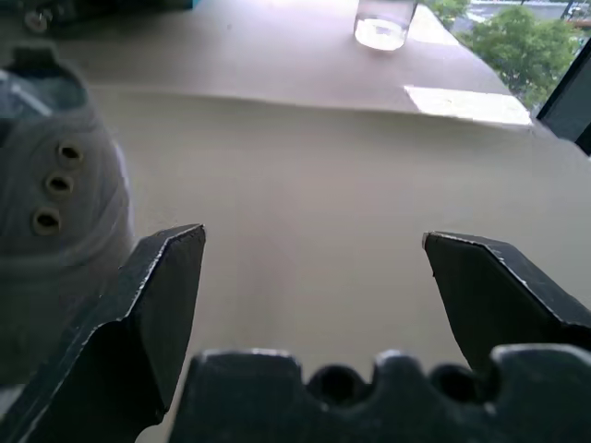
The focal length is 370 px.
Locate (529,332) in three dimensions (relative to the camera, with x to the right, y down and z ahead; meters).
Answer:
(0.042, 0.020, 0.064)

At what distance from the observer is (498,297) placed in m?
0.071

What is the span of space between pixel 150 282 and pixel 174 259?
12 millimetres

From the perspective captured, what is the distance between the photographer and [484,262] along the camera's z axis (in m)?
0.074

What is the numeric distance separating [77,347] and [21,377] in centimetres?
4.9

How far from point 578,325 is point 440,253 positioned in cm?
3.7

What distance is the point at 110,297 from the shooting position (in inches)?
2.40

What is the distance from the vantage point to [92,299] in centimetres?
6.2

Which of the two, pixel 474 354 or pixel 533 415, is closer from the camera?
pixel 533 415

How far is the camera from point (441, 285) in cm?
9.3

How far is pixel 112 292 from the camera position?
6.2 cm

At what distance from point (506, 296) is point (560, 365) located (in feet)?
0.059

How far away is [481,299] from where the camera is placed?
76 mm

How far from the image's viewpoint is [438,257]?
9.4 cm

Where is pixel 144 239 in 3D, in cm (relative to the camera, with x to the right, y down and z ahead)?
(-3.3, 0.4, 8.1)

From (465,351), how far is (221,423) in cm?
6.2

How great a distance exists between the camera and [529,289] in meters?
0.064

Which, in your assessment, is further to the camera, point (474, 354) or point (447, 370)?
point (474, 354)

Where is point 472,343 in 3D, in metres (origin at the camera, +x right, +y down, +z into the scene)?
(0.041, 0.027, 0.081)
